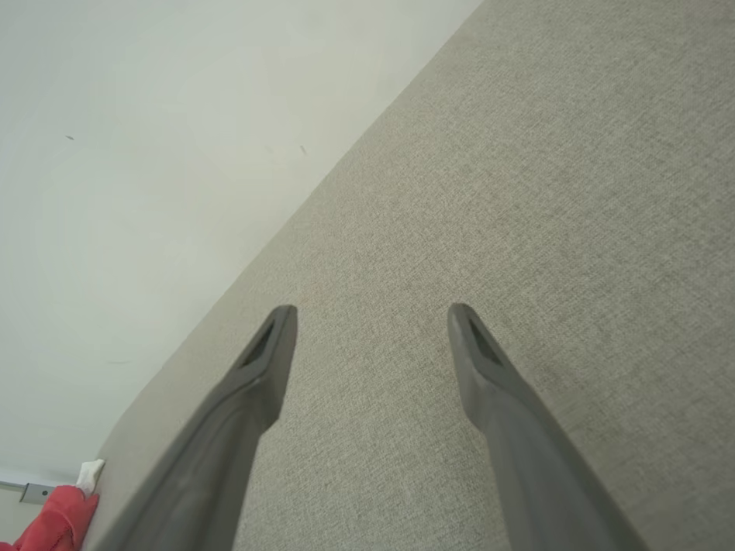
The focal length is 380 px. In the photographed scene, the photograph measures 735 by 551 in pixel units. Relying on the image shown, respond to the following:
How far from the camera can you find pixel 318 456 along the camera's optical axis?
203 mm

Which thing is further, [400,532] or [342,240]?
[342,240]

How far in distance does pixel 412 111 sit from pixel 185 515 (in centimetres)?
32.3

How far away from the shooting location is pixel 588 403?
0.128 m

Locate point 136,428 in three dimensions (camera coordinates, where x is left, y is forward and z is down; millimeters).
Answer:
(285, 475, 188)

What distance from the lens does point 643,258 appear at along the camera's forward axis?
13.3cm

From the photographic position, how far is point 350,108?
53.9cm

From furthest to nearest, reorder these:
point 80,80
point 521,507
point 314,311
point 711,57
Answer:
point 80,80
point 314,311
point 711,57
point 521,507

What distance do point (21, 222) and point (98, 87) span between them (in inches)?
9.83

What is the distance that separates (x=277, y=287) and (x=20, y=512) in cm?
107.8

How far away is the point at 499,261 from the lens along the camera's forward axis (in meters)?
0.175

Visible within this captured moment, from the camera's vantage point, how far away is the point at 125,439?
490 mm

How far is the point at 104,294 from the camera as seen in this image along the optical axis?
662mm

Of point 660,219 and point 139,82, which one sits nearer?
point 660,219

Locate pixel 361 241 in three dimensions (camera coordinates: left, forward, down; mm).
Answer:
(4, 267, -24)

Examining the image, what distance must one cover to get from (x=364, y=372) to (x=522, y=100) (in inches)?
7.07

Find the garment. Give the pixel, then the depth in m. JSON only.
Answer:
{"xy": [56, 524], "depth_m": 0.402}

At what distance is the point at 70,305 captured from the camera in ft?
2.182
